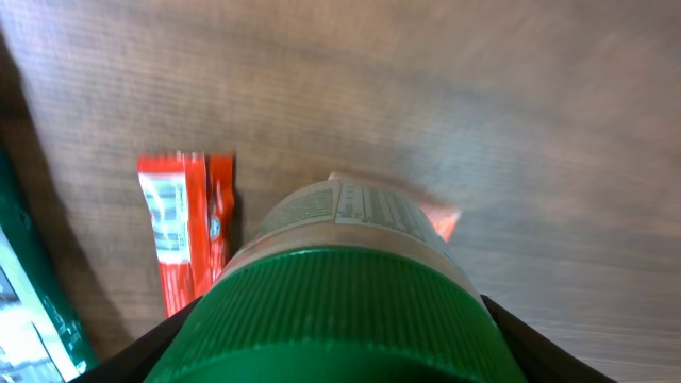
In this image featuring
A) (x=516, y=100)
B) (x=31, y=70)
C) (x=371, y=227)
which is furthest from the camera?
(x=516, y=100)

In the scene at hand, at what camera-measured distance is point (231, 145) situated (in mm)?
137

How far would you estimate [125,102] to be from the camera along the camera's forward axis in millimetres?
124

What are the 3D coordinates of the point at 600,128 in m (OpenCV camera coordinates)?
(0.139, -0.035, 0.183)

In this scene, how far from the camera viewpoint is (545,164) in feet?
0.59

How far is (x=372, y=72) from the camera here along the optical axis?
0.470 feet

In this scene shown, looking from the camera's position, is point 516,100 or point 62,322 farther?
point 516,100

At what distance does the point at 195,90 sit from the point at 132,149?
32mm

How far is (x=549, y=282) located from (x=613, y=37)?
0.14 meters

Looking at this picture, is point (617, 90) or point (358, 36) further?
point (617, 90)

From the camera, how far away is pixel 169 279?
0.465ft

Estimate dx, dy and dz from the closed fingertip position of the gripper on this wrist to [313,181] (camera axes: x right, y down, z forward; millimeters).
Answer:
(-11, -39, 55)

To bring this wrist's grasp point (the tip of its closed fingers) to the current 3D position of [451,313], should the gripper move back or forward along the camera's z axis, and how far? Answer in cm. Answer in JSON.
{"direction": "back", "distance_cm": 3.4}

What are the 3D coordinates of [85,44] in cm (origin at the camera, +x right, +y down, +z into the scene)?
(-8.6, -5.0, 11.6)

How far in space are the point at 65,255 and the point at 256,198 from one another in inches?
2.99

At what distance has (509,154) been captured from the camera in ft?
0.57

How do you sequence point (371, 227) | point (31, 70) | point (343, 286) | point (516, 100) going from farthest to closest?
point (516, 100), point (31, 70), point (371, 227), point (343, 286)

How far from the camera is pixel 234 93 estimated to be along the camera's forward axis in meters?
0.13

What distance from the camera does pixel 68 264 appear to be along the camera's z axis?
13.4 centimetres

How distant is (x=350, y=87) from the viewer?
0.468ft

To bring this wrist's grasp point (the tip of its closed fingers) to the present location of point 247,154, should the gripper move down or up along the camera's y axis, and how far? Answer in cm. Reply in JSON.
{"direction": "up", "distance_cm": 4.9}

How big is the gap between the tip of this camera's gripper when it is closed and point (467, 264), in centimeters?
11.5

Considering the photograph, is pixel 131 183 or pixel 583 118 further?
pixel 583 118

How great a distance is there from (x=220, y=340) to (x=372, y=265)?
0.094 ft

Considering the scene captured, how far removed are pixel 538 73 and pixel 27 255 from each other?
0.22 metres

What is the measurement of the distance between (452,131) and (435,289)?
0.367 feet

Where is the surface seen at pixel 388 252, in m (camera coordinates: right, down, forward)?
(0.010, 0.012, 0.070)
